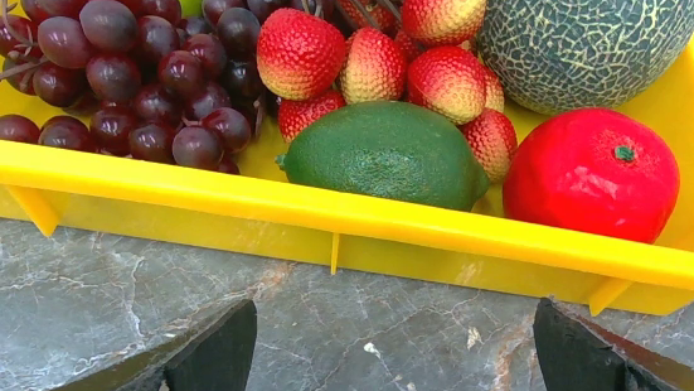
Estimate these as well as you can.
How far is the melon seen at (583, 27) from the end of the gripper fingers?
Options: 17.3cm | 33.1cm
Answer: 17.3cm
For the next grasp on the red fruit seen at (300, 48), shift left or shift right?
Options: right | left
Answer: left
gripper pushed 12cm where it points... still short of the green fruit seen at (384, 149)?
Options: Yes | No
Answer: No
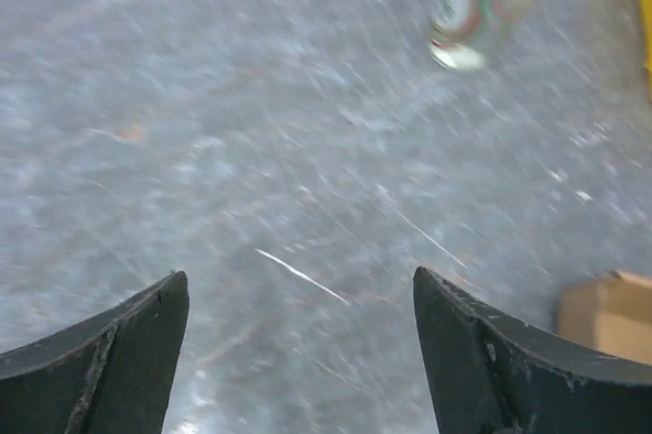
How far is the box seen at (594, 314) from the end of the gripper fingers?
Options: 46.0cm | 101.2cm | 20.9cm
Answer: 20.9cm
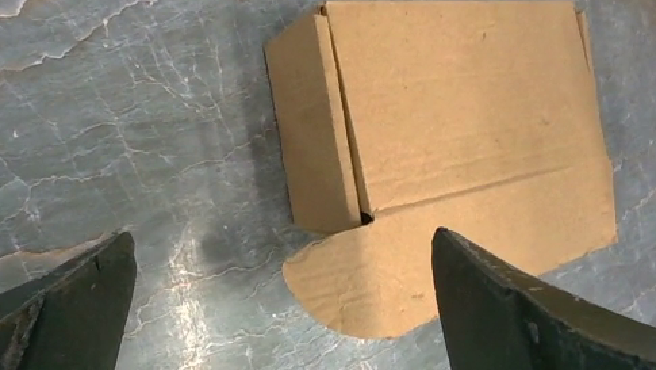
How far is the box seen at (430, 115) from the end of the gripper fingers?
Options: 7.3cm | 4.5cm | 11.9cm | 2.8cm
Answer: 11.9cm
